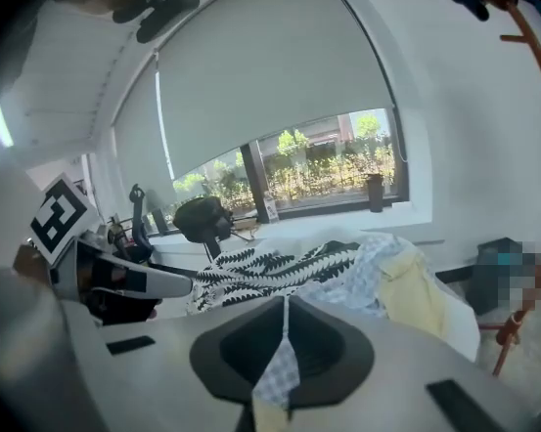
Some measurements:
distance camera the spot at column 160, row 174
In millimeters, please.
1364 mm

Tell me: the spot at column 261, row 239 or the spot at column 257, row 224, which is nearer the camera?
The spot at column 261, row 239

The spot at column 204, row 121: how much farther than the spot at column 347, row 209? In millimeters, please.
127 mm

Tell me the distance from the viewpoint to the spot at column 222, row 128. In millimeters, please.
910 mm

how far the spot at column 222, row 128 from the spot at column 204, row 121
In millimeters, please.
187 mm

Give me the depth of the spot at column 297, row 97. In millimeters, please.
674 mm

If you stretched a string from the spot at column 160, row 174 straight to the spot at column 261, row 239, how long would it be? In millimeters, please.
1374 mm

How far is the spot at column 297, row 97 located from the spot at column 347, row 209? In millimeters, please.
702 mm

